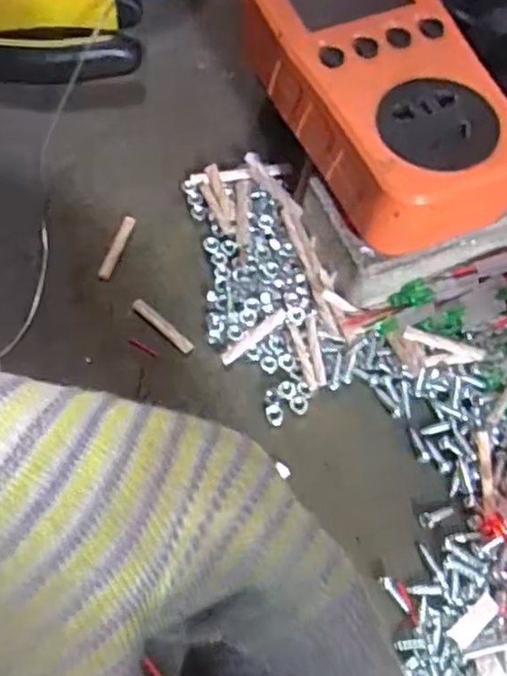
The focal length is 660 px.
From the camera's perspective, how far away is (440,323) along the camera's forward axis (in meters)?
0.26

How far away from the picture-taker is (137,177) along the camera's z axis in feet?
0.95

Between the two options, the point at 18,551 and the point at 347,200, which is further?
the point at 347,200

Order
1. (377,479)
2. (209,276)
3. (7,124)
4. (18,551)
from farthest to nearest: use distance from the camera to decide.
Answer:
(7,124) → (209,276) → (377,479) → (18,551)

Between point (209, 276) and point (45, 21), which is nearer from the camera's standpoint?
point (209, 276)

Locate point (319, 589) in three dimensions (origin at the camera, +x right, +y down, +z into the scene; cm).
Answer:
(1.2, 4.8, 12.4)

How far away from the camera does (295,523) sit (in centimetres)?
12.7

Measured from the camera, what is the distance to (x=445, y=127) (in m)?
0.23

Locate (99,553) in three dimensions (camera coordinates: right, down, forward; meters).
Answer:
(-0.027, 0.038, 0.113)

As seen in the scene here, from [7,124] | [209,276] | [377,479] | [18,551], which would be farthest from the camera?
[7,124]

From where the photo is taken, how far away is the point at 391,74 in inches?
9.20

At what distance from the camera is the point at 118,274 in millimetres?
266

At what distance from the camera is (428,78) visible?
23.3 centimetres

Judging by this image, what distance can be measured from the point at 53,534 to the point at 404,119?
176 mm

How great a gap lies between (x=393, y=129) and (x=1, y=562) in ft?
0.58

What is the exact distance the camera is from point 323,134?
0.778 ft

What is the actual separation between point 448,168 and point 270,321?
0.08 metres

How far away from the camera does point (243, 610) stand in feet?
0.41

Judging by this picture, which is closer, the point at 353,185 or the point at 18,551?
the point at 18,551

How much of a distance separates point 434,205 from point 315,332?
0.07 m

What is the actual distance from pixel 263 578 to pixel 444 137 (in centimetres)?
16.0

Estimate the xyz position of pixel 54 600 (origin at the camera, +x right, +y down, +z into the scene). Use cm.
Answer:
(-3.4, 4.5, 10.9)

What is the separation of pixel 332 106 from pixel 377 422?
0.366 ft
